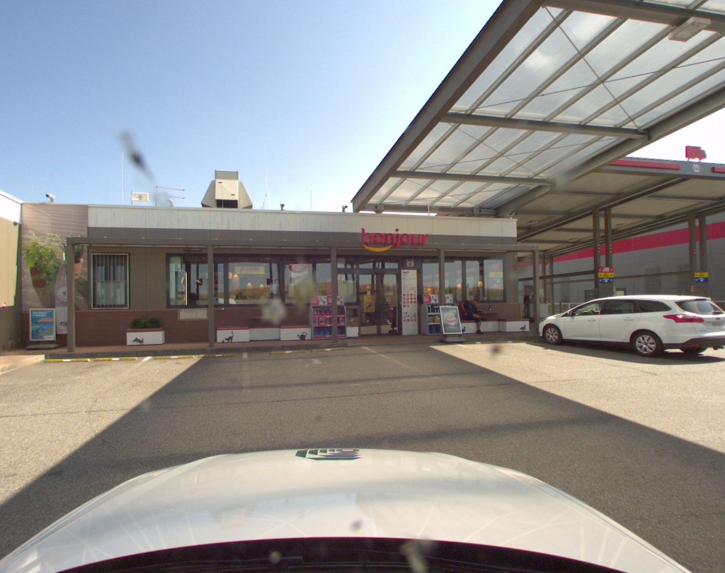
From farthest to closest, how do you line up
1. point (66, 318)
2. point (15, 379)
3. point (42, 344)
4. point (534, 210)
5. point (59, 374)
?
point (534, 210) → point (42, 344) → point (66, 318) → point (59, 374) → point (15, 379)

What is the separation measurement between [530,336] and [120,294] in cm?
1357

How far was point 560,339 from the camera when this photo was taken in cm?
1233

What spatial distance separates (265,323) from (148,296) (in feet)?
12.5

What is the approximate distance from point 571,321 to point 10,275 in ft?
53.0

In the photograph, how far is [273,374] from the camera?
7559mm

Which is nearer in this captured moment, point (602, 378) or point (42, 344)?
point (602, 378)

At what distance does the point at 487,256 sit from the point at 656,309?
617cm

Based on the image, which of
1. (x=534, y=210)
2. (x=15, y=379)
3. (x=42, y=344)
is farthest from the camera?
(x=534, y=210)

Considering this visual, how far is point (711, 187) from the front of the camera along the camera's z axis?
64.7ft

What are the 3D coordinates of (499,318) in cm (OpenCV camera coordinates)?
(517, 123, 1563)

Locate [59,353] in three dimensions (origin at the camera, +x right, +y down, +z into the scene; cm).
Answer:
(-803, 174, 937)

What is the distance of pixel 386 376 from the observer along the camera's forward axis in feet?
24.6

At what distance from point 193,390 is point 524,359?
7405 mm

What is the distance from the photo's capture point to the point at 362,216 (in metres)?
14.1

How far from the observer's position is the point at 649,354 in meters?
10.1

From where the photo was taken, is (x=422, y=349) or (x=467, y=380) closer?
(x=467, y=380)

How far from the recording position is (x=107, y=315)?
11238 mm

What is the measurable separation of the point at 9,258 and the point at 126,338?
382 cm

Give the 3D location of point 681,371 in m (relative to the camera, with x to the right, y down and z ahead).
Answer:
(6.14, 1.66, 8.25)

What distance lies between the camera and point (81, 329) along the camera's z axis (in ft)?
36.0

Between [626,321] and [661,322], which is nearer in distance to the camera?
[661,322]

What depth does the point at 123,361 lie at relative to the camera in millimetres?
9035
